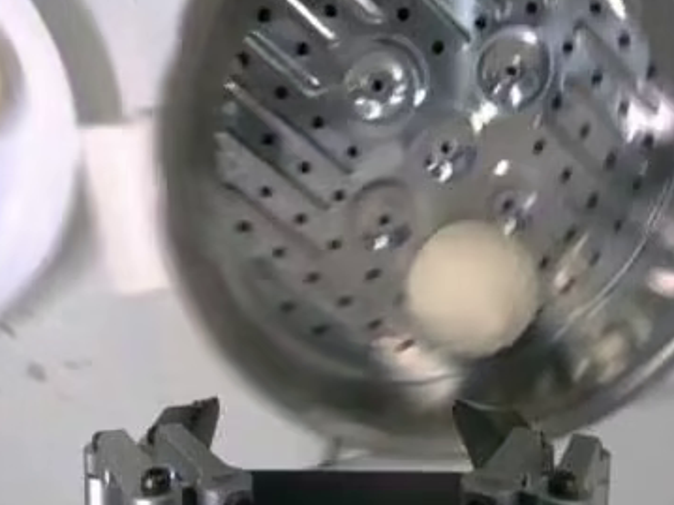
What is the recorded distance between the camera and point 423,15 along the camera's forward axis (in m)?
0.316

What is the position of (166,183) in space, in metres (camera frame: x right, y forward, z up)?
(-0.072, 0.257, 0.029)

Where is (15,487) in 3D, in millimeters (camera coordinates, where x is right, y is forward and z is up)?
(-284, 522, -207)

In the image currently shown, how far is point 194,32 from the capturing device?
9.59 inches

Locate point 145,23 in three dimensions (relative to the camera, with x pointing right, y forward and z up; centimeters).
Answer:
(-13.6, 43.1, 16.2)

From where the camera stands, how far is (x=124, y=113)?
0.446 meters

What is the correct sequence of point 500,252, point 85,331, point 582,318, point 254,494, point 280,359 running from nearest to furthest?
point 254,494 → point 280,359 → point 500,252 → point 582,318 → point 85,331

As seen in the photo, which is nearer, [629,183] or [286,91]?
[286,91]

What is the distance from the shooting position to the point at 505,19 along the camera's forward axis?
0.323m

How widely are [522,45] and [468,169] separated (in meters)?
0.070

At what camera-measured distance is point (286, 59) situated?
31.2 centimetres

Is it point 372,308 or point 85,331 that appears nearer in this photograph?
point 372,308

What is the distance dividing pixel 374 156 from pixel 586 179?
0.410ft

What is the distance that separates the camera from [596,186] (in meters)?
0.362

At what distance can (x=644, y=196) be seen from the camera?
14.36 inches

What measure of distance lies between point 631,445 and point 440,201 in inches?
13.35

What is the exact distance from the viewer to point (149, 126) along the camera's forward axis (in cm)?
26.6

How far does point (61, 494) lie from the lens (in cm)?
53.3

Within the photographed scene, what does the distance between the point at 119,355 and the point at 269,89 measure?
29.3 cm

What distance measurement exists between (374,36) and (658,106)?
16.6 cm

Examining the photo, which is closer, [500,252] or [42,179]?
[500,252]

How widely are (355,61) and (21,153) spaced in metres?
0.260

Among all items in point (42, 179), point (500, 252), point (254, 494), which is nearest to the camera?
point (254, 494)
